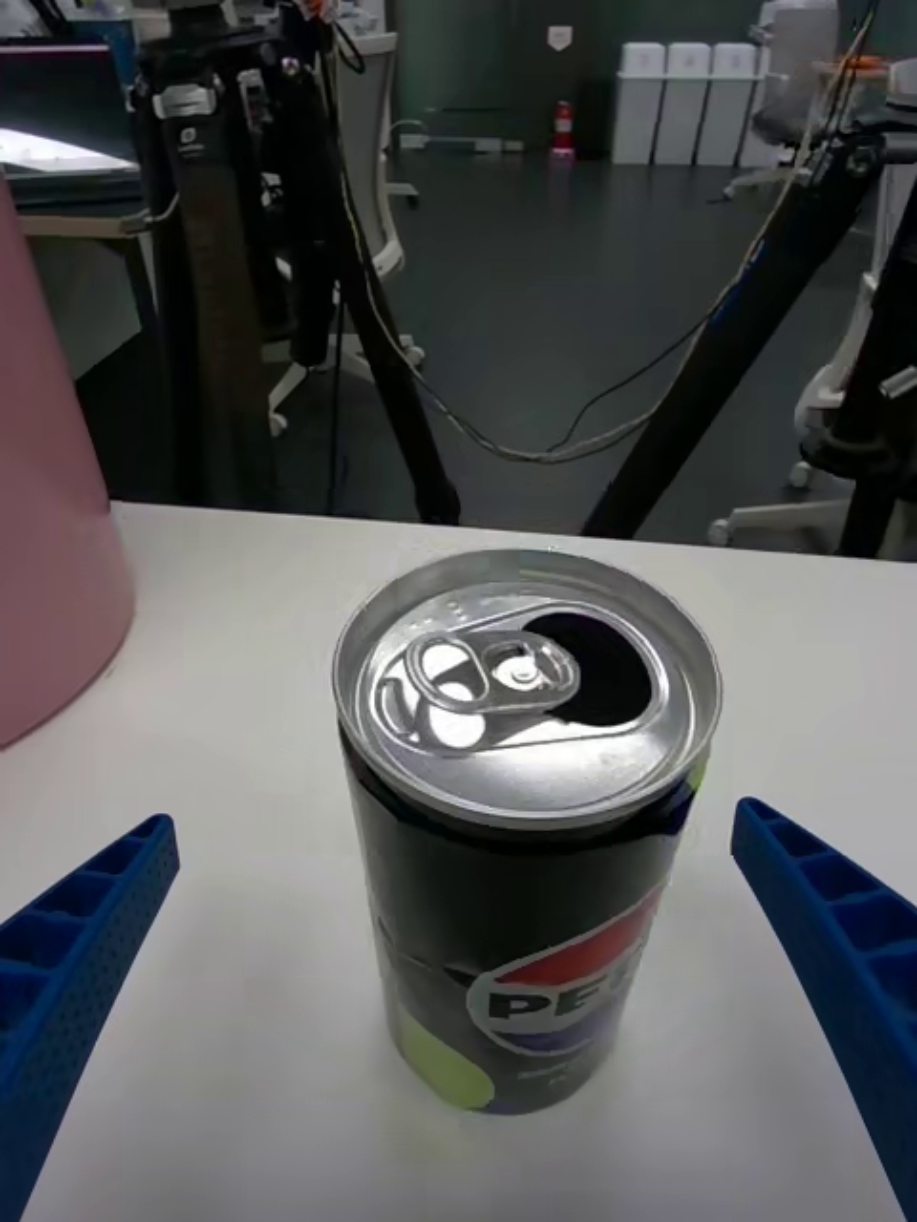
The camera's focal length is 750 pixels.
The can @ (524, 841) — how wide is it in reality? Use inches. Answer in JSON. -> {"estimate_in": 1.8}
